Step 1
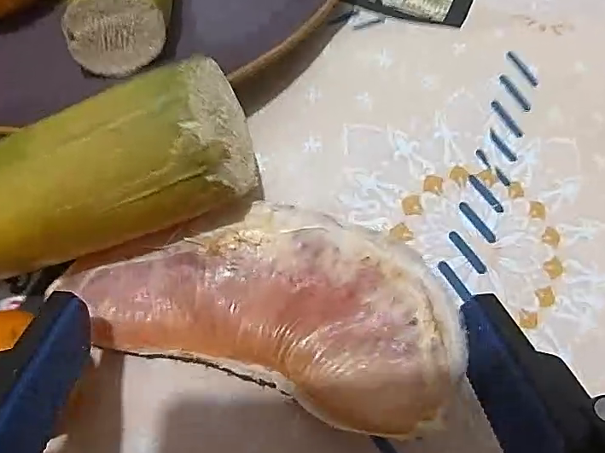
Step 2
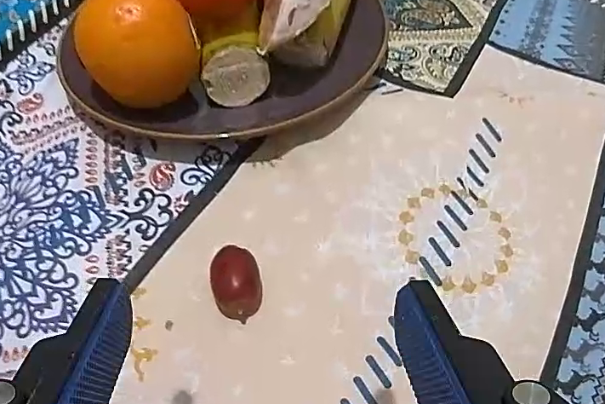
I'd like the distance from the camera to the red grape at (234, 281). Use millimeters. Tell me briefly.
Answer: About 195 millimeters from the camera.
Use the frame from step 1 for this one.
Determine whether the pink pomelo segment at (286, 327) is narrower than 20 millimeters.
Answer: no
